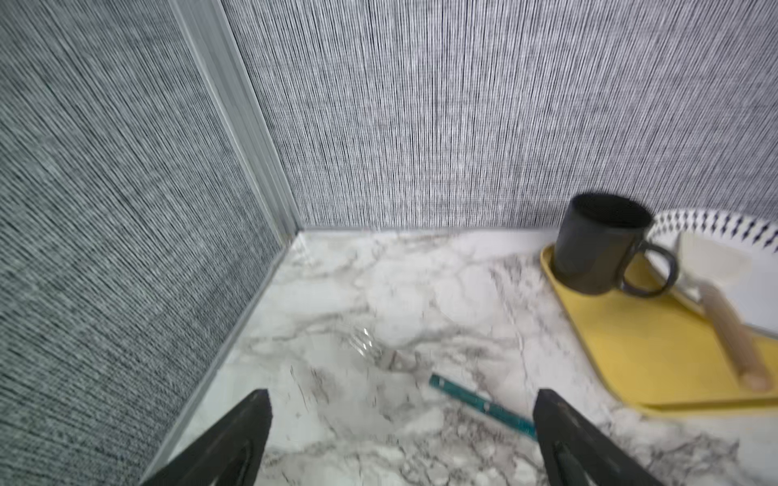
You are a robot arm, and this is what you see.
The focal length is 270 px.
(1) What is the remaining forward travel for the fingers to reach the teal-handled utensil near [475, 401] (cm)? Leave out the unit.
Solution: 10.5
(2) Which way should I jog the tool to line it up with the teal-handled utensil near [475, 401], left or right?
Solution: right
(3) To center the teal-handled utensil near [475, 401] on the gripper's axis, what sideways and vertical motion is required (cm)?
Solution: right 7.3, down 14.7
